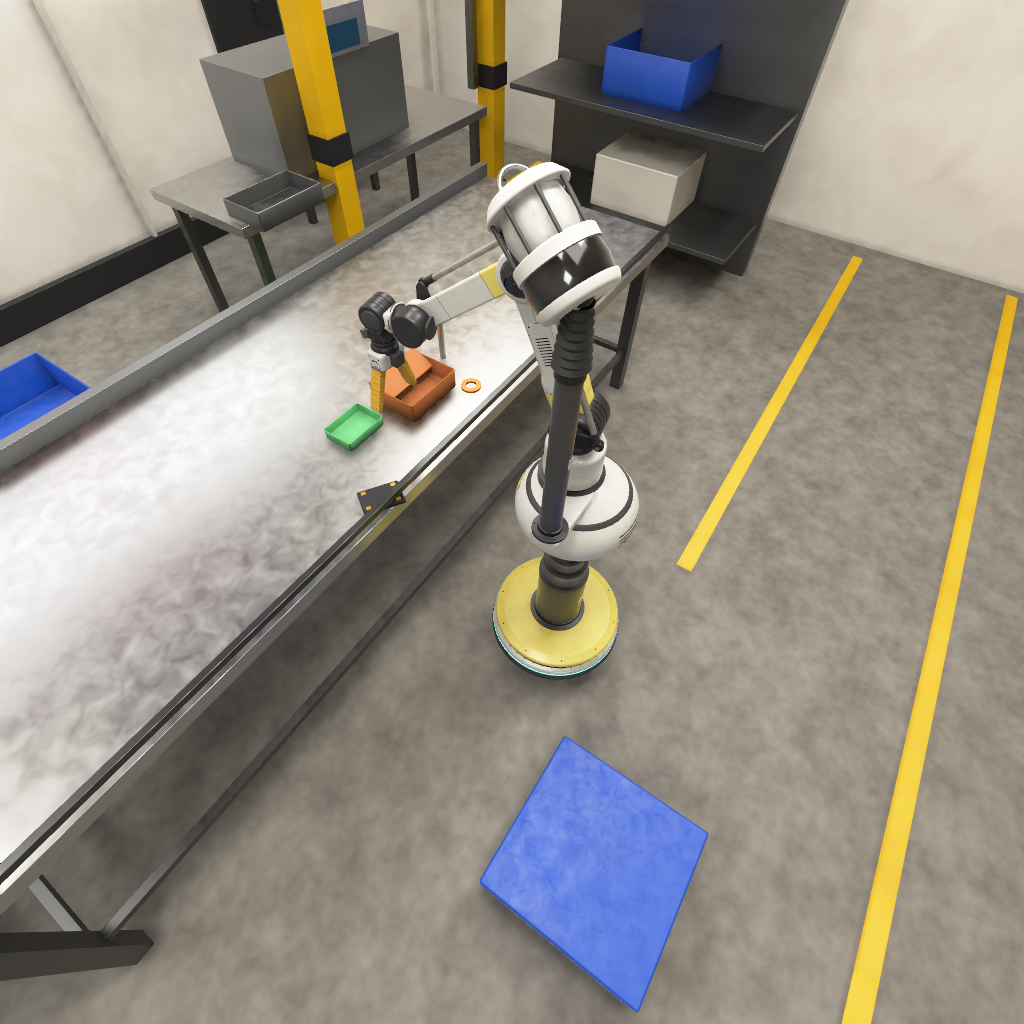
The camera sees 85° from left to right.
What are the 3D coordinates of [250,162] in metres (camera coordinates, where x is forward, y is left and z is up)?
(2.973, 1.409, 1.883)

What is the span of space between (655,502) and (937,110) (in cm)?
325.8

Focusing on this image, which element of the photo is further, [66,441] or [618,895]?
[66,441]

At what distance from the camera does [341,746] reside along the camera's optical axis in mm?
1968

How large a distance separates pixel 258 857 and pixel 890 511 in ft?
9.799

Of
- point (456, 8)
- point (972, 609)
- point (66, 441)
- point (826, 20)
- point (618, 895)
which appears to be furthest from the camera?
point (456, 8)

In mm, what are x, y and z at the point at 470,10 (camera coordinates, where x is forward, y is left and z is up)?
(3255, 245, 2958)

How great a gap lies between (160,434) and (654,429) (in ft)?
7.343

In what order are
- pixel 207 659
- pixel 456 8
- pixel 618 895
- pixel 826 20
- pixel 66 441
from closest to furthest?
pixel 207 659
pixel 618 895
pixel 66 441
pixel 826 20
pixel 456 8

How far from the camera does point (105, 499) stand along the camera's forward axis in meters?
1.543

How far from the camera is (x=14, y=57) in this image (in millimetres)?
2804

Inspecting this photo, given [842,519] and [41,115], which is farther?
[41,115]

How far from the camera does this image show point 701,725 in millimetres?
2036

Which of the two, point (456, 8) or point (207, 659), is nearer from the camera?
point (207, 659)

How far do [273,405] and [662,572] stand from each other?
1682 millimetres

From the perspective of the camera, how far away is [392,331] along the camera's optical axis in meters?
1.277

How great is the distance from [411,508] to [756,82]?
3.076 meters

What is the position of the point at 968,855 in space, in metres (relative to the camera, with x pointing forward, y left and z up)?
(1.806, -1.494, -1.124)

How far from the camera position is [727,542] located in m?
2.525

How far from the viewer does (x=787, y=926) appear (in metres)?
1.685

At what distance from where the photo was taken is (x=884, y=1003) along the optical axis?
5.195ft

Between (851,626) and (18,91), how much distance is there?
4.821 metres

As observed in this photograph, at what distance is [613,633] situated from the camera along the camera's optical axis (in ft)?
6.456
